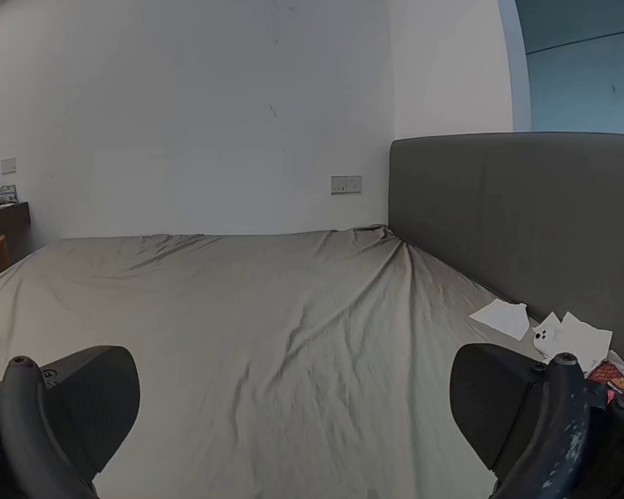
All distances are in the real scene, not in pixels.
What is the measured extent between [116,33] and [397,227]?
190.9 centimetres

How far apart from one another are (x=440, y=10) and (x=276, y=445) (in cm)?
150.6

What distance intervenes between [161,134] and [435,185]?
1.329 metres

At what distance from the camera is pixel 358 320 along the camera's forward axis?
71.5cm

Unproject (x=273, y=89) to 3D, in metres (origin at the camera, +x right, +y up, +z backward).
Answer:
(-0.192, 0.806, -1.242)

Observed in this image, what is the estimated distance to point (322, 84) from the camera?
1.278 m

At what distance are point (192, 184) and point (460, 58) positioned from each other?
1.371 metres

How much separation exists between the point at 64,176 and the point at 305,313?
1.558 metres

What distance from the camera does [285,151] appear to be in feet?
4.459

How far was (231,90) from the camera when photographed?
1.203 meters

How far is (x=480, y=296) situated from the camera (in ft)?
2.543

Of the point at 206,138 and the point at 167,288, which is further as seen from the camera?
the point at 206,138

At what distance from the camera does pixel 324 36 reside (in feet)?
3.903

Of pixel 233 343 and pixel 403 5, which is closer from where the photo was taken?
pixel 233 343

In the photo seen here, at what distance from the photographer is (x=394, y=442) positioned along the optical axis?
368 mm

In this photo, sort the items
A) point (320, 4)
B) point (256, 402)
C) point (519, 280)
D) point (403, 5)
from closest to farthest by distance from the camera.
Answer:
1. point (256, 402)
2. point (519, 280)
3. point (403, 5)
4. point (320, 4)

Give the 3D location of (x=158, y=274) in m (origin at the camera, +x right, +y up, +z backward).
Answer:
(-0.565, -0.107, -0.934)

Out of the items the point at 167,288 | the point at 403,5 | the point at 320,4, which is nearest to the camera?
the point at 167,288

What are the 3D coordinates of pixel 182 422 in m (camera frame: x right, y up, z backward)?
(-0.212, -0.301, -0.386)

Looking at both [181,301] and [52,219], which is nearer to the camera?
[181,301]

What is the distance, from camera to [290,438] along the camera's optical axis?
38.5 centimetres

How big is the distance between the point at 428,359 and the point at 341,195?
1.087 meters

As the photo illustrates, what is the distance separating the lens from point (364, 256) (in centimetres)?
114.7
